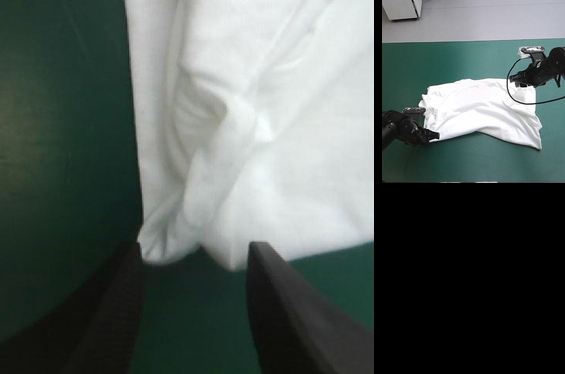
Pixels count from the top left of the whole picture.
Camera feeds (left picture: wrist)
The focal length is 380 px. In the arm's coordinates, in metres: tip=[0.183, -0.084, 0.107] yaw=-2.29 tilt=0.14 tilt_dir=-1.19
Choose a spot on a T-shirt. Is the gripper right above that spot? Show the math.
T-shirt: at (283, 117)
Going straight down, the gripper lands at: (195, 246)
Offset right in the picture ≈ 0.033 m
Offset up in the picture ≈ 0.043 m
Picture right, in the arm's axes = (cos(yaw), sin(yaw)) = (cos(-2.29), sin(-2.29)) = (-0.659, -0.752)
Picture up, in the arm's axes = (-sin(yaw), cos(yaw)) = (0.752, -0.659)
Move = offset right × picture right + offset up × picture up = 0.033 × (-0.659, -0.752) + 0.043 × (0.752, -0.659) = (0.011, -0.053) m
Target = tip + move = (0.183, -0.084) + (0.011, -0.053) = (0.194, -0.137) m
Distance to move = √(0.011² + (-0.053)²) = 0.054 m
Lined up (within 0.02 m)? 0.054 ≥ 0.02, so no
